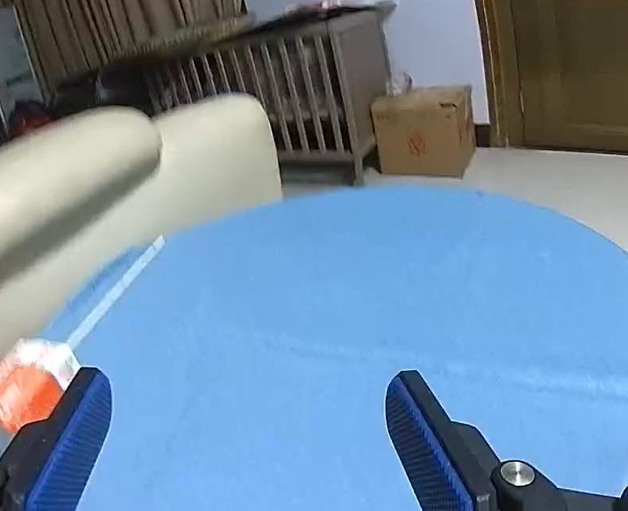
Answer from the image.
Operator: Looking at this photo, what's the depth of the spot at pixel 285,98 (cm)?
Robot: Roughly 226.4 cm.
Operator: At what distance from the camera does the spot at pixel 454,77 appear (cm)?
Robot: Roughly 247.5 cm.
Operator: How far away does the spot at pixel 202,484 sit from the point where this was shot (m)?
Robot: Roughly 0.396 m.
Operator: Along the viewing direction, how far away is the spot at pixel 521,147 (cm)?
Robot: Roughly 254.7 cm.
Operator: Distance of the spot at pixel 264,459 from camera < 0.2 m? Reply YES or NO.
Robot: NO.
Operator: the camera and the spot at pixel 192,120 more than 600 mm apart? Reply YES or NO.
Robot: YES.
